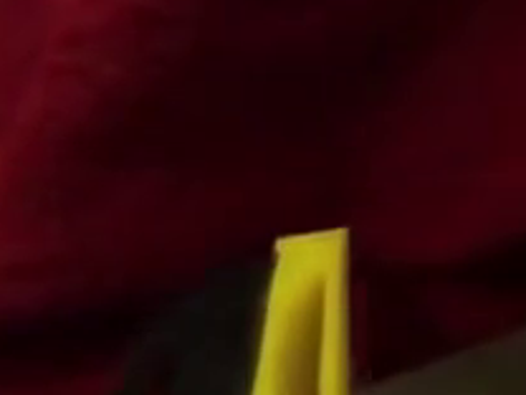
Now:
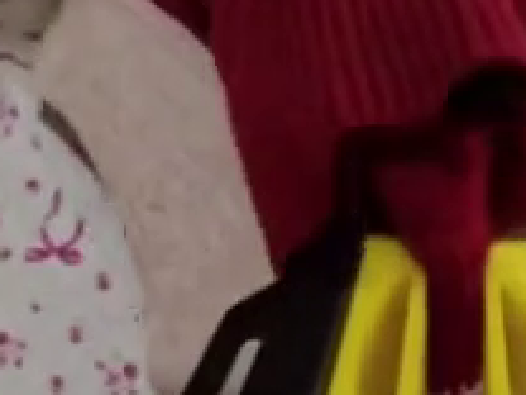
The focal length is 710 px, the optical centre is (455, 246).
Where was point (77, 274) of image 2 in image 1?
out of view
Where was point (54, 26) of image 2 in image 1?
out of view
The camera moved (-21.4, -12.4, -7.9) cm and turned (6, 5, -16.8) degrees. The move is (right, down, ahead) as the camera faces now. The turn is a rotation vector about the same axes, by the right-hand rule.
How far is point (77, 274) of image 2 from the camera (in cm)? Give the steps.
Match in image 1: out of view, so can't triangulate
Estimated depth ≈ 24.2 cm
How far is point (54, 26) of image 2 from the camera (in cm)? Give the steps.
Match in image 1: out of view, so can't triangulate
Estimated depth ≈ 25.7 cm
